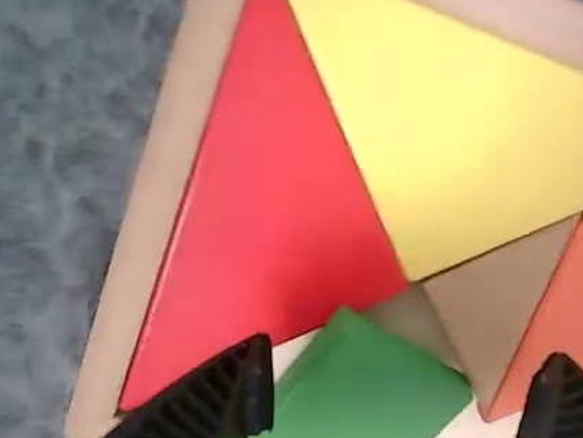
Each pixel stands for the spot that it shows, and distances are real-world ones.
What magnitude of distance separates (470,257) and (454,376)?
0.028 metres

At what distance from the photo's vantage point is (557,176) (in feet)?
0.424

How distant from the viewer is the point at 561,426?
0.321ft

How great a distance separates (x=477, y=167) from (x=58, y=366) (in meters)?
0.106

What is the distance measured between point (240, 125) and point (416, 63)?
1.45 inches

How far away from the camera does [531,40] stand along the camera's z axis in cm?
12.2

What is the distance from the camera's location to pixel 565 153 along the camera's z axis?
0.128 meters

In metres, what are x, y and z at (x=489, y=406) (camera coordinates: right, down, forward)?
(0.046, 0.044, 0.144)

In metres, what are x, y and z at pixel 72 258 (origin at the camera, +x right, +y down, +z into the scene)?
(-0.049, 0.009, 0.143)

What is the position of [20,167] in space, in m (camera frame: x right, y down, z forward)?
(-0.058, -0.011, 0.138)

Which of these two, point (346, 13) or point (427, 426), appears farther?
point (427, 426)

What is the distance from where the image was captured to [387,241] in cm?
13.5

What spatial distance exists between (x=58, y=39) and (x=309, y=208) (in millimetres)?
61

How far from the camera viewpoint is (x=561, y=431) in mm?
96

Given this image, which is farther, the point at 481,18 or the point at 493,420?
the point at 493,420

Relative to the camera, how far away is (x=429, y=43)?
12.3 centimetres

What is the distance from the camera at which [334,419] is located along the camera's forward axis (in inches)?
5.65

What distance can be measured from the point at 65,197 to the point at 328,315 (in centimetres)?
6.4

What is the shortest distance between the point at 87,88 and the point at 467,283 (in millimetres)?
90

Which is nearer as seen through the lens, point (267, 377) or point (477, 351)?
point (267, 377)

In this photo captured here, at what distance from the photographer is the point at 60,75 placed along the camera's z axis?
13.2cm
